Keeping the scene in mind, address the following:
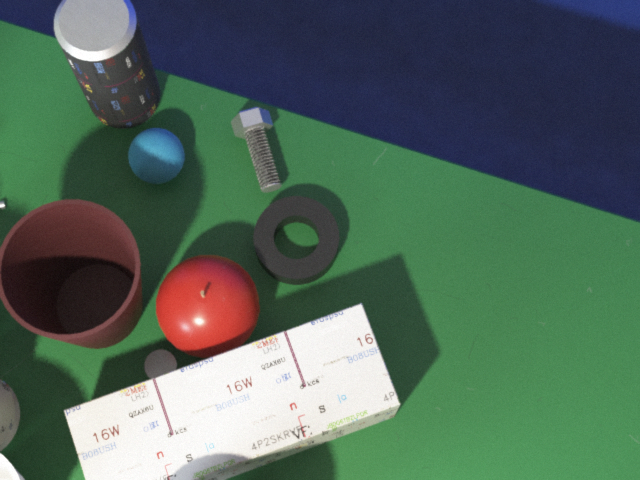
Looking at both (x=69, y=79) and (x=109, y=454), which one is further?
(x=69, y=79)

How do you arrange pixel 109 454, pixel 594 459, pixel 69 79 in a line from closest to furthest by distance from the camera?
pixel 109 454
pixel 594 459
pixel 69 79

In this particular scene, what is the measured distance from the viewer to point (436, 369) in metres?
0.872

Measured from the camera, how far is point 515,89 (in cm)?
154.8

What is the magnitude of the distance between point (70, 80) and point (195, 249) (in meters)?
0.162

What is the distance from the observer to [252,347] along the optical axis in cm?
80.6

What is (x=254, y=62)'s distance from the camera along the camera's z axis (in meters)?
1.750

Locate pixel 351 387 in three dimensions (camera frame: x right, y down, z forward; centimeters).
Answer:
(2.0, 9.5, 79.9)

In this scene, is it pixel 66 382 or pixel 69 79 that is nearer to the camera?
pixel 66 382

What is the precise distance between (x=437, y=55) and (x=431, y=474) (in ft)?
2.564

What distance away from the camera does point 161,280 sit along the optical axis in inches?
34.99

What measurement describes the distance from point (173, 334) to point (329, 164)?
0.178 metres

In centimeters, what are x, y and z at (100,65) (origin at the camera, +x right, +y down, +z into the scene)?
(-14.1, -11.2, 80.0)

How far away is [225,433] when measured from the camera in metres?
0.791

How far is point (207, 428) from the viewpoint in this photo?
79.2cm

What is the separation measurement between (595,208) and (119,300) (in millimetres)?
348

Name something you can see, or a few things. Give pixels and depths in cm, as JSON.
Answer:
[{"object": "box", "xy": [240, 406], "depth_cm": 79.6}]

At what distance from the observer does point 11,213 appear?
2.958 ft
